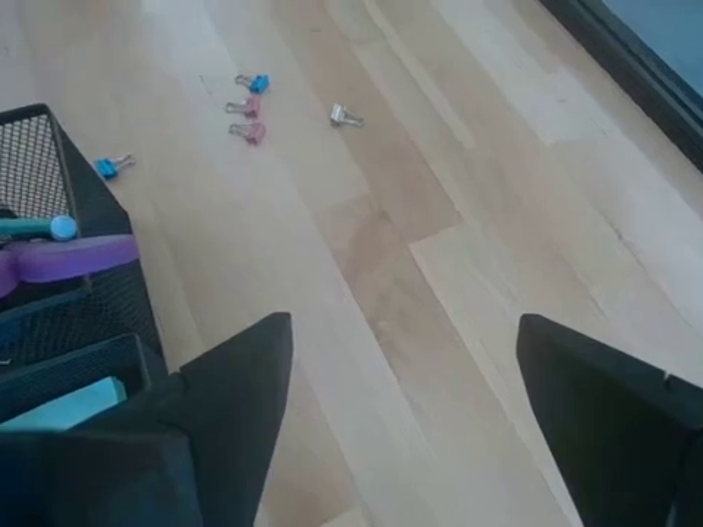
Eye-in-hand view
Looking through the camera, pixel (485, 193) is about 33.3 cm away.
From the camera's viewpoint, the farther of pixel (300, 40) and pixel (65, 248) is pixel (300, 40).
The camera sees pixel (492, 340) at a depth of 28.6 cm.
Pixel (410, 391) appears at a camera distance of 27.1 cm.
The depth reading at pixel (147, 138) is 34.5 cm.
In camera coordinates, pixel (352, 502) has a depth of 24.4 cm.
